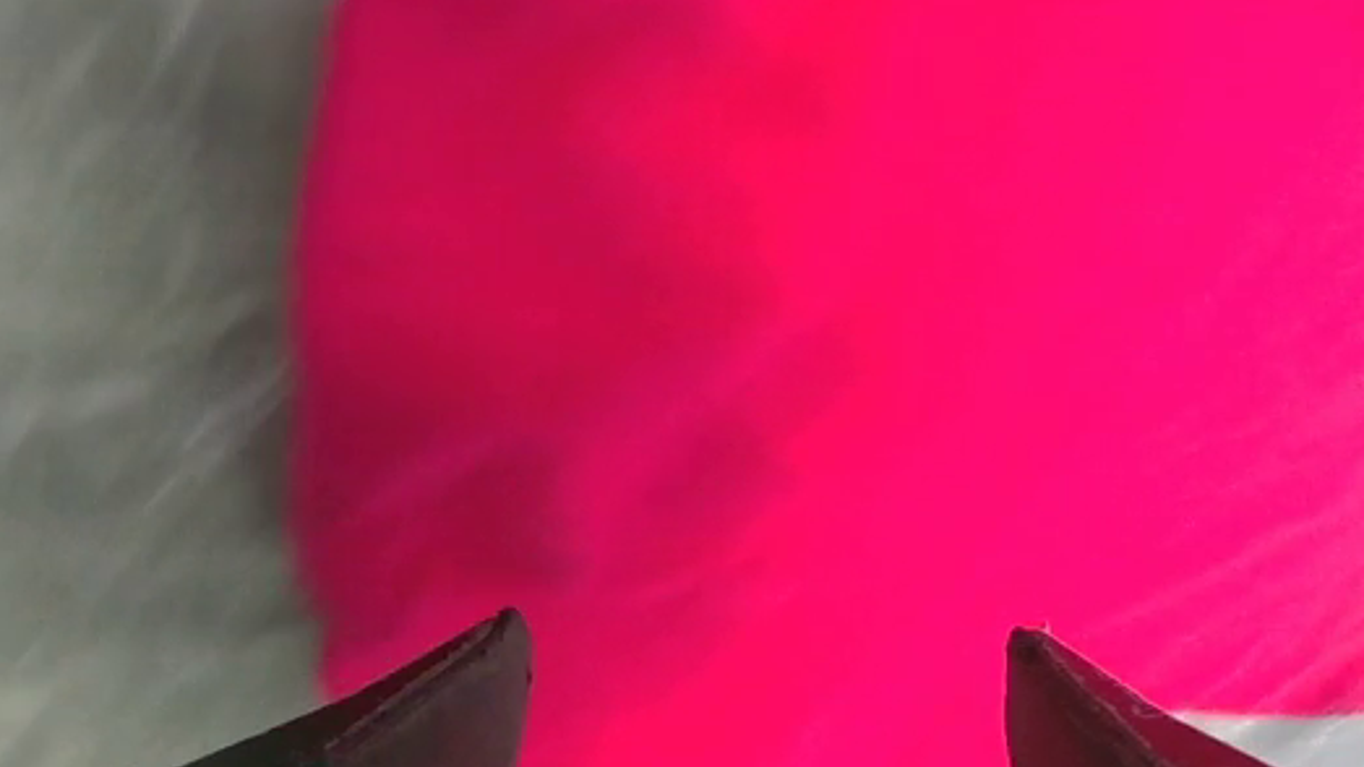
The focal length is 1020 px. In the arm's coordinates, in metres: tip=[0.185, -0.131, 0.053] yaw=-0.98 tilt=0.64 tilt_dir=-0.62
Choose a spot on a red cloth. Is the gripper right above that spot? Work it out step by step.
Red cloth: pixel (966, 361)
Where the gripper would land: (637, 503)
Offset right in the picture ≈ 0.074 m
Offset up in the picture ≈ 0.005 m
Picture right, in the arm's axes = (cos(yaw), sin(yaw)) = (cos(-0.98), sin(-0.98)) = (0.557, -0.830)
Picture up, in the arm's axes = (-sin(yaw), cos(yaw)) = (0.830, 0.557)
Move = offset right * picture right + offset up * picture up = 0.074 * (0.557, -0.830) + 0.005 * (0.830, 0.557) = (0.045, -0.059) m
New position = tip + move = (0.185, -0.131) + (0.045, -0.059) = (0.230, -0.190) m
Distance to move = sqrt(0.045^2 + (-0.059)^2) = 0.074 m
Lined up (within 0.02 m)? 0.074 >= 0.02, so no
